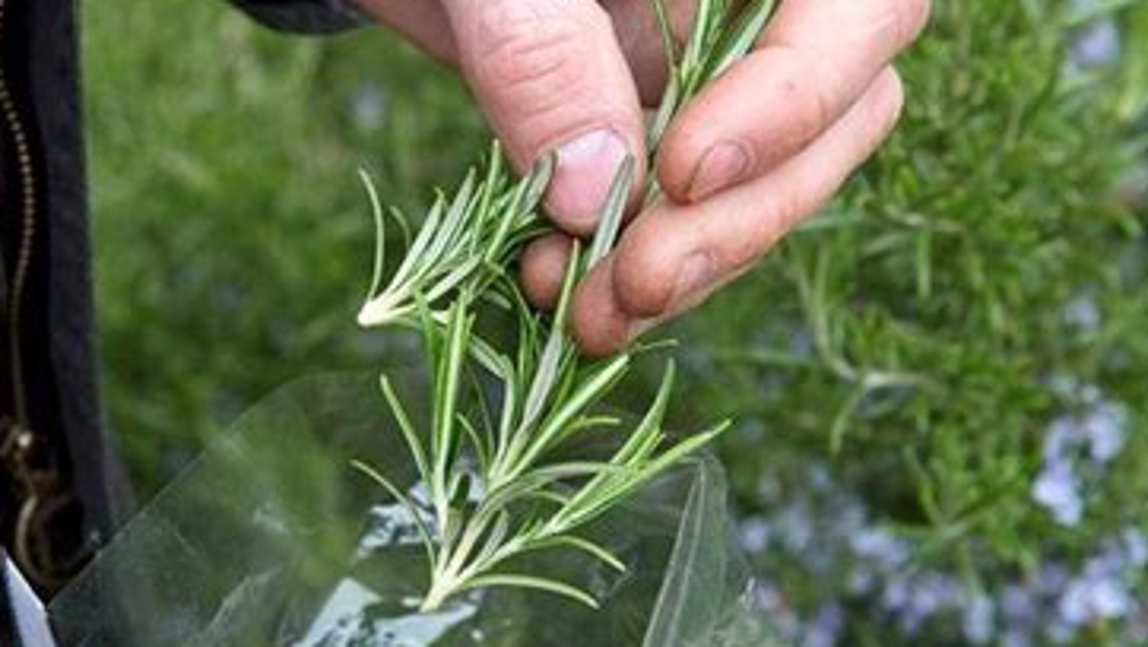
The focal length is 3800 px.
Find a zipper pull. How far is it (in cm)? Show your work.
Pixel: (39, 505)
Edges: (14, 420), (61, 581)
Apparent size = √((61 - 14)² + (581 - 420)²) = 168 px
Physical size ≈ 3.6 cm
Depth = focal length · physical size / apparent size = 3800 · 3.6 / 168 = 81.4 cm
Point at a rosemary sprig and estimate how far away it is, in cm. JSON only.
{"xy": [524, 356], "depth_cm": 68.9}
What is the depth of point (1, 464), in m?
0.803
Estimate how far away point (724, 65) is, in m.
0.698
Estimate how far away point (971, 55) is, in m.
0.865
